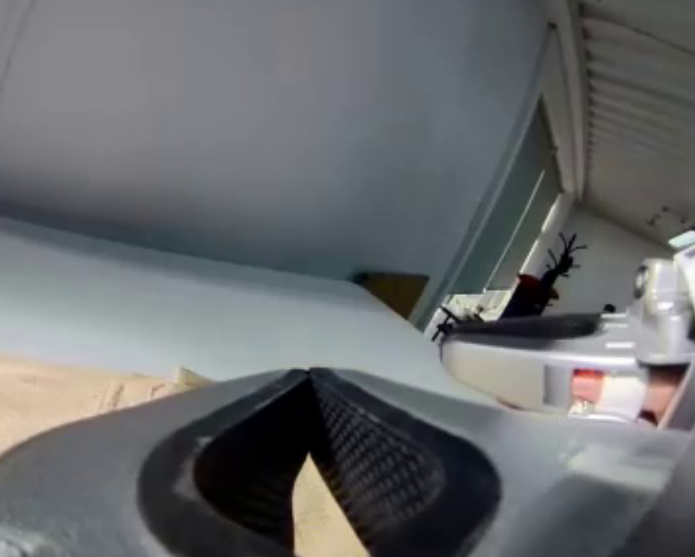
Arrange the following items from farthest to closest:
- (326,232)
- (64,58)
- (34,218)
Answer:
1. (326,232)
2. (34,218)
3. (64,58)

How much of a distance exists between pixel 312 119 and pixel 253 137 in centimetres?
16.0

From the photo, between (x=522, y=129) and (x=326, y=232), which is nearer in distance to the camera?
(x=326, y=232)

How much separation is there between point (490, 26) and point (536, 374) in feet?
4.517

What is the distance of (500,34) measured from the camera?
0.961m

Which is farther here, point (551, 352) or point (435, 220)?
point (435, 220)

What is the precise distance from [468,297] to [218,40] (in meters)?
3.224

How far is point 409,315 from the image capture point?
1.624 m

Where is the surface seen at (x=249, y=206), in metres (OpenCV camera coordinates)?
(-0.228, -0.167, 0.657)

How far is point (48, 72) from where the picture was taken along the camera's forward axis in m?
0.258

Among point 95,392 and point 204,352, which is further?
point 204,352

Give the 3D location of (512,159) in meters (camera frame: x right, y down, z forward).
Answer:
(0.977, -0.659, 1.555)

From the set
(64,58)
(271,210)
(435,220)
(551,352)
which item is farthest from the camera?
(435,220)

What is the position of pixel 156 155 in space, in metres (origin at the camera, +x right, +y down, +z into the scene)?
(-0.357, -0.225, 0.458)

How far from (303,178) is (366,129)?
0.241 m

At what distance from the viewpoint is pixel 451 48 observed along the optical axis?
32.03 inches

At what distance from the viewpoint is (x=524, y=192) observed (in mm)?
2733

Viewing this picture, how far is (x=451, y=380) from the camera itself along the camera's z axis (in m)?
0.555

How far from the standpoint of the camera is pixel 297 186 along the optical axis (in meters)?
0.719

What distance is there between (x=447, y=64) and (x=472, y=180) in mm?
672

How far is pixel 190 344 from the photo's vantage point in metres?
0.335

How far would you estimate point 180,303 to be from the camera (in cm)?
39.2

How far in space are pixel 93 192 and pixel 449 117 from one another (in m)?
1.133
